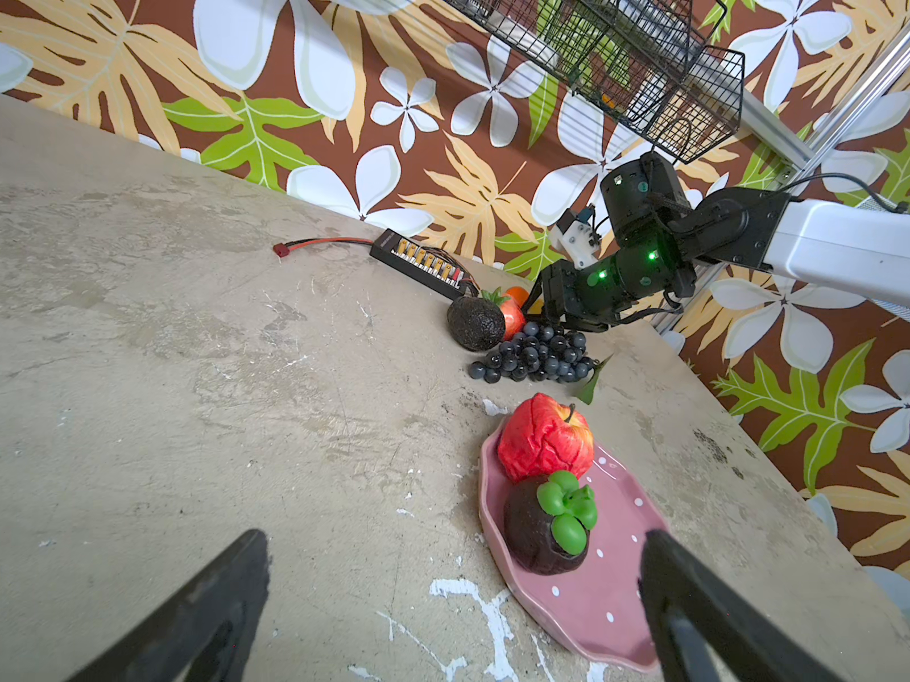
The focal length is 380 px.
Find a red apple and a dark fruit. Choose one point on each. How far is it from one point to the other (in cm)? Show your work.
Red apple: at (546, 441), depth ≈ 29.3 cm
Dark fruit: at (474, 316), depth ≈ 42.6 cm
Difference across the image ≈ 10.8 cm
Depth difference = 42.6 − 29.3 = 13.3 cm
Straight-line distance = √(difference across the image² + depth difference²) = √(10.8² + 13.3²) = 17.1 cm
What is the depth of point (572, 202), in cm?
68.9
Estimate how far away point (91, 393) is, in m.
0.236
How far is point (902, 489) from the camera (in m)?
0.549
